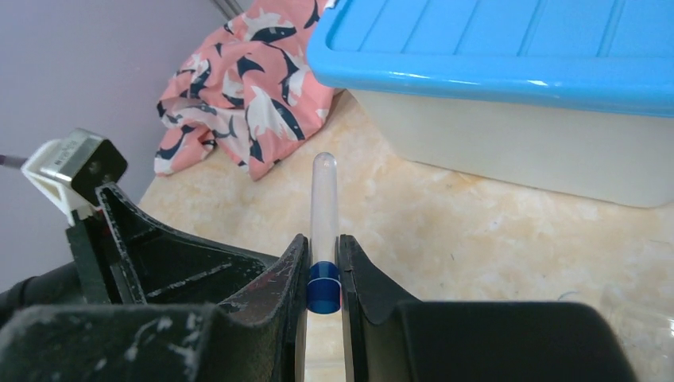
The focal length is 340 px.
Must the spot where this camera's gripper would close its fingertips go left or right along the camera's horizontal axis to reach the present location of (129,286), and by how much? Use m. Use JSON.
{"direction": "left", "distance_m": 0.110}

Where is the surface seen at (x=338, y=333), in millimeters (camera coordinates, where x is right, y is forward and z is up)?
(2, 376, -154)

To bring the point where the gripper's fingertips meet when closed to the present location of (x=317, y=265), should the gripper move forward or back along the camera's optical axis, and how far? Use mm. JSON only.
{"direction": "back", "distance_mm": 22}

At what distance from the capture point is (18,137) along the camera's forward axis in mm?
533

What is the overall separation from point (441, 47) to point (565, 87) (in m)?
0.090

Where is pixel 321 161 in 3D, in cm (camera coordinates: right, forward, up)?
(-0.8, 17.3, 1.6)

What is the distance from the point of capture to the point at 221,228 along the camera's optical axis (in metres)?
0.528

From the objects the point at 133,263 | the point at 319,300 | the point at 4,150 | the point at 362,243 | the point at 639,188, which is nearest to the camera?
the point at 319,300

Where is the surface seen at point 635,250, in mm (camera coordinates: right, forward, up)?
(258, 293, -49)

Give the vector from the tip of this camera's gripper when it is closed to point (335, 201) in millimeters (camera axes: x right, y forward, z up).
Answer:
(3, 7, 17)

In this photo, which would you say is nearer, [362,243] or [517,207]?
[517,207]

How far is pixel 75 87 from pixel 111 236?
1.714 feet

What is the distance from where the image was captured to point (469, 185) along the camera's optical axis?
384mm

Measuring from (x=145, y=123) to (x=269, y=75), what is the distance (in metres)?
0.314

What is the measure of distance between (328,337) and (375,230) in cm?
13.1

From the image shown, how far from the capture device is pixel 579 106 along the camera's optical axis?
19.5 centimetres

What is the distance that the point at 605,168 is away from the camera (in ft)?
0.875

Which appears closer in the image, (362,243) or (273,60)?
(362,243)

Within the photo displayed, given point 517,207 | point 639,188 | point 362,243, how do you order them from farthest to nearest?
point 362,243
point 517,207
point 639,188

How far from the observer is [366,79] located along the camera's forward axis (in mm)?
269

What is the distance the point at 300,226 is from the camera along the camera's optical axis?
463 millimetres

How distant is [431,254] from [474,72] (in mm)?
208

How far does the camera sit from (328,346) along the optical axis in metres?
0.375

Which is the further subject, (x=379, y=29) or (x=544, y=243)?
(x=544, y=243)

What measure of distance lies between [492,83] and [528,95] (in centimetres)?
2.2

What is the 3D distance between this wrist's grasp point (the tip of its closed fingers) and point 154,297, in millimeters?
115

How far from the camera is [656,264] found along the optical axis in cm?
28.4
